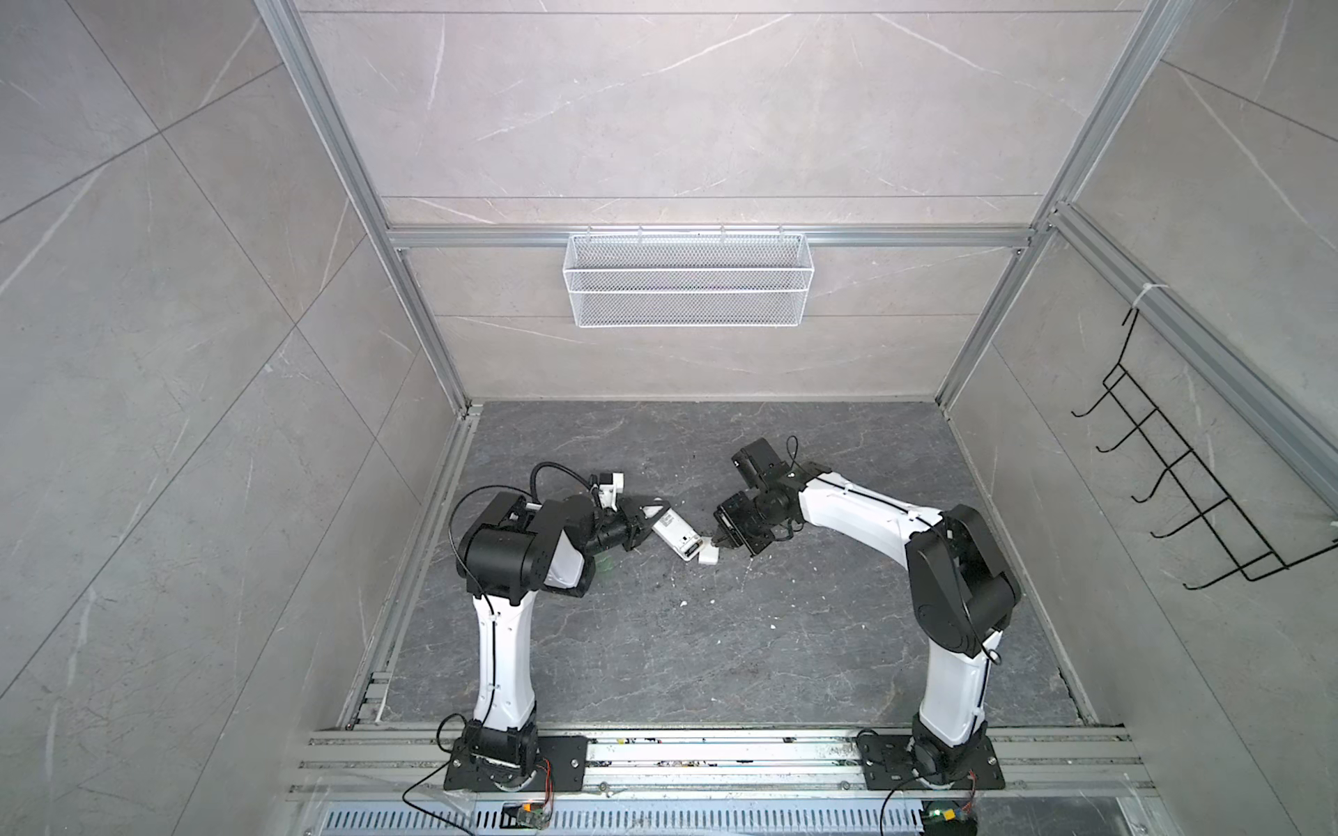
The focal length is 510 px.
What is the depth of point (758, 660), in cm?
85.3
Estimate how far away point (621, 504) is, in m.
0.904
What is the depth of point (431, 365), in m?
1.138
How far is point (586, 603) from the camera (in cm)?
91.2
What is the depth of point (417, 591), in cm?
94.1
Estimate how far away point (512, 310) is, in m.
1.068
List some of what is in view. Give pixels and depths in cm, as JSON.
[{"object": "white wire mesh basket", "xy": [604, 288], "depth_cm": 95.5}, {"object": "black wire hook rack", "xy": [1161, 437], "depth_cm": 73.0}, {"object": "aluminium front rail", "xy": [1046, 761], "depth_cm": 76.6}]
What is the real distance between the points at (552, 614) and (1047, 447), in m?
0.962
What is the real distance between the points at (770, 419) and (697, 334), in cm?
26.6
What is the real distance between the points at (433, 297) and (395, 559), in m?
0.538
